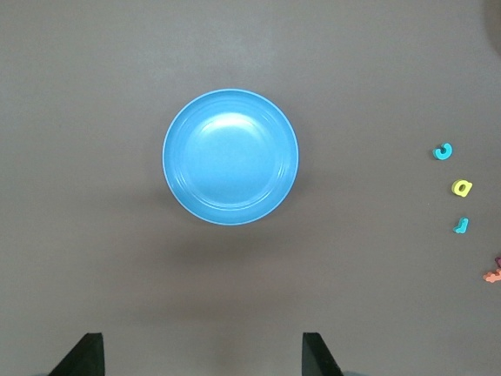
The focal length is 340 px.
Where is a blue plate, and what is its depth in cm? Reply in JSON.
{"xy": [231, 147], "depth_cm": 50.2}
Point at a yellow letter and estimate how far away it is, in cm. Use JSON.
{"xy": [461, 186], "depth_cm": 53.1}
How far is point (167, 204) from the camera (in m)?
0.529
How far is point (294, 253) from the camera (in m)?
0.555
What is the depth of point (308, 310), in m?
0.585
